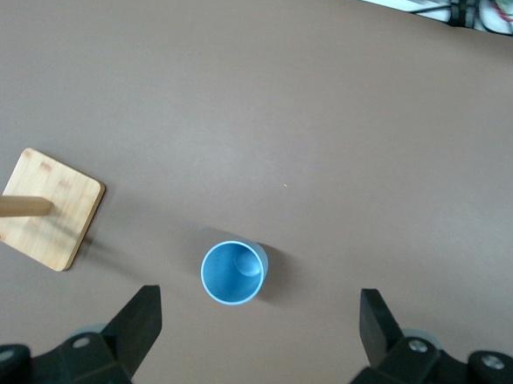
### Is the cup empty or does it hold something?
It looks empty

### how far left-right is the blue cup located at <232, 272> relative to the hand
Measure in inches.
left 2.5 inches

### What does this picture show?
It shows a gripper's view of a mostly bare surface holding a blue cup and a wooden stand with a post.

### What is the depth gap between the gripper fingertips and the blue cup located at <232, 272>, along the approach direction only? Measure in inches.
approx. 13.0 inches

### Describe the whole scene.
A plain grey-brown surface is seen from above, with a blue cup near the middle and a light wooden board with a round wooden post at the left edge. Two black gripper fingers reach in from the bottom corners. Some cables show in the top right corner.

